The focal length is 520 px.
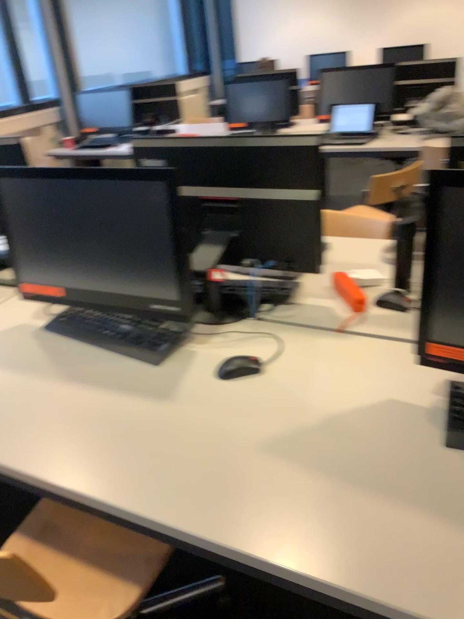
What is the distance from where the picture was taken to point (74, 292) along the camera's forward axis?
5.03 feet

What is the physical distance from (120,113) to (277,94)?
5.17 feet

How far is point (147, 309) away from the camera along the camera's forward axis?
1.48 meters

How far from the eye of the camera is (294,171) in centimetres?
138

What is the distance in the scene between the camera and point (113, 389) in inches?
48.3

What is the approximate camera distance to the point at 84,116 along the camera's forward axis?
4.90 m

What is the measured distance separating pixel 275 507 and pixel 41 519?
28.0 inches

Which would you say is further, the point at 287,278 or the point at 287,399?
the point at 287,278

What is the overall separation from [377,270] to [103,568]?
114 centimetres

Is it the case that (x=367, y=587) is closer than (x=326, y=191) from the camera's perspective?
Yes

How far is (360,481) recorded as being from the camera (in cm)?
90

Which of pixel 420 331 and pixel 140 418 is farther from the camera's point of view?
pixel 420 331

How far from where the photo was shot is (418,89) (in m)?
3.97

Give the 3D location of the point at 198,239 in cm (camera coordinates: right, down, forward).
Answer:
(-10, -18, 150)

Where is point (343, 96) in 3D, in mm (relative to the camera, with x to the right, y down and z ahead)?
(853, -1564, 3932)

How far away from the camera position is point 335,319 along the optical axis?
1.43 m

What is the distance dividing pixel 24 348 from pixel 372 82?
11.1ft

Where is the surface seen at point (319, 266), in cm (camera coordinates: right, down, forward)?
(29, -12, 172)

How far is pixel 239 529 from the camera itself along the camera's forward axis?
2.75ft

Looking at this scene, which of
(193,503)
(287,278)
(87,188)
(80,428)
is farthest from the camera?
(287,278)

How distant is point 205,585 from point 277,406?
2.36 feet

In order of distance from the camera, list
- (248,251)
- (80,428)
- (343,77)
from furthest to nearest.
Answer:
1. (343,77)
2. (248,251)
3. (80,428)

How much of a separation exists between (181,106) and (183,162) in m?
3.81
